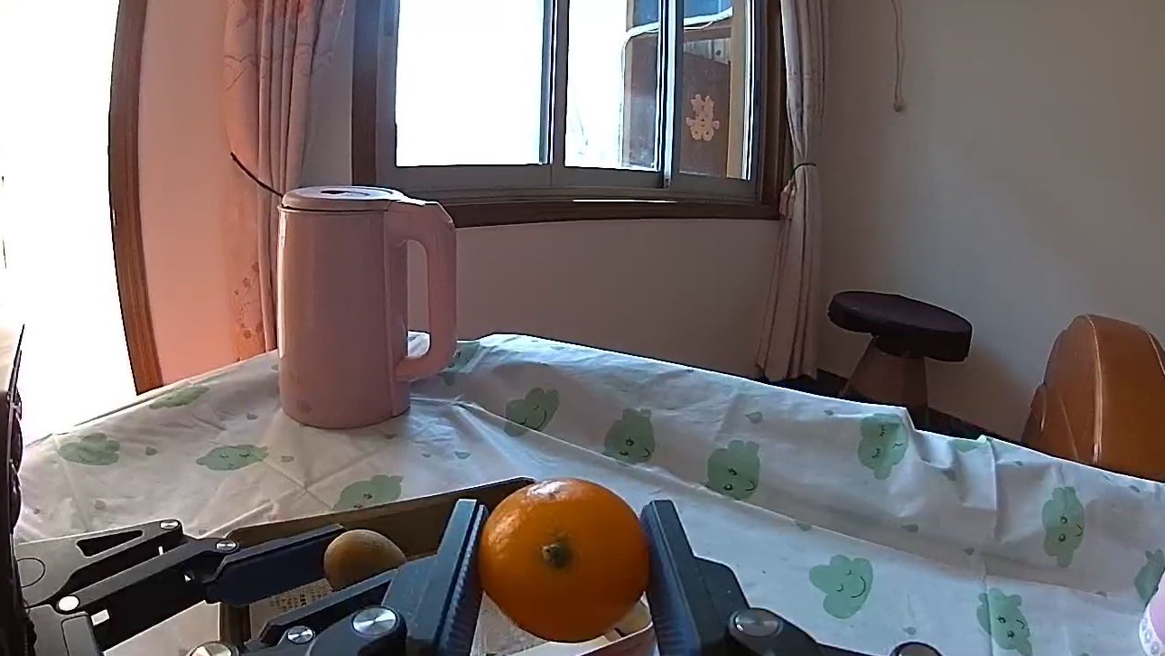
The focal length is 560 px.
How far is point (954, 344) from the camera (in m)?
1.62
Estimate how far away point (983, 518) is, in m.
0.31
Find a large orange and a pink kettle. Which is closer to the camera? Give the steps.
Large orange: pixel (560, 550), depth ~ 9.3 cm
Pink kettle: pixel (349, 359), depth ~ 48.6 cm
Comparison: 9.3 < 48.6
Closer to the camera: large orange
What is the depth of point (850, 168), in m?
2.18
